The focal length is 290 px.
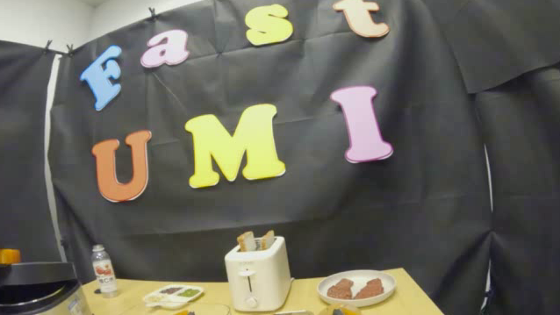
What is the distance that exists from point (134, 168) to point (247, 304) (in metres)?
0.79

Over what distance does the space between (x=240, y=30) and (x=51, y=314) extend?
4.268ft

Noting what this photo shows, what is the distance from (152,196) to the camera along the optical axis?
1012 mm

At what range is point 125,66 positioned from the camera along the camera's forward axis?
45.71 inches

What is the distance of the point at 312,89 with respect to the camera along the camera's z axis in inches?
40.52

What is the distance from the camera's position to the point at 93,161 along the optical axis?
1093 millimetres

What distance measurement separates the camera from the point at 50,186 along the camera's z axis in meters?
1.06

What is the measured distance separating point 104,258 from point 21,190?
632mm

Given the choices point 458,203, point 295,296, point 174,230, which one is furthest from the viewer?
point 174,230

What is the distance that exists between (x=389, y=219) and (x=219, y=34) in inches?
43.37

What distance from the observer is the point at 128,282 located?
854 millimetres

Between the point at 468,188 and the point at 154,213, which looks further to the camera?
the point at 154,213

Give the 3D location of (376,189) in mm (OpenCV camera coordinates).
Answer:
(322, 114, 896)

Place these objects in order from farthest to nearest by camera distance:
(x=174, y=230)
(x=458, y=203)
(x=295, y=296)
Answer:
(x=174, y=230) → (x=458, y=203) → (x=295, y=296)

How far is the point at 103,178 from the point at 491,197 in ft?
5.11

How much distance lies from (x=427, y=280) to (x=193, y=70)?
1304 mm

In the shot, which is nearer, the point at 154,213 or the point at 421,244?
the point at 421,244

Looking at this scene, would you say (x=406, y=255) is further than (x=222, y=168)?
No

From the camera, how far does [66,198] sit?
3.382 ft

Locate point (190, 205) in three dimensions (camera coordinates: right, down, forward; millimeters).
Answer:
(-334, 197, 990)

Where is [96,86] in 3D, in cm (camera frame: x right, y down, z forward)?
(-89.2, -45.2, 115.8)

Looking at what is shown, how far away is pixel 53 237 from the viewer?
953 millimetres

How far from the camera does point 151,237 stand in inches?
38.48
